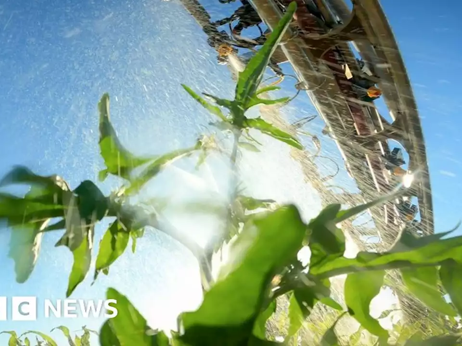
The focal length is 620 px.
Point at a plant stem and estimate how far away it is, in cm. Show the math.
Pixel: (162, 227)
Endpoints: (110, 202), (211, 271)
Apparent size = sqrt((211 - 110)^2 + (271 - 202)^2) = 122 px
Real size ≈ 9.7 cm
Depth = focal length * real size / apparent size = 620 * 9.7 / 122 = 49.3 cm
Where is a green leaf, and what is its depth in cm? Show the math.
Pixel: (246, 279)
Endpoints: (201, 343), (295, 207)
Apparent size = sqrt((295 - 201)^2 + (343 - 207)^2) = 165 px
Real size ≈ 8.3 cm
Depth = focal length * real size / apparent size = 620 * 8.3 / 165 = 31.2 cm
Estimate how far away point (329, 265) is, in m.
0.428
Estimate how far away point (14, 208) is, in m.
0.461
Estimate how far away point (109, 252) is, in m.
0.560
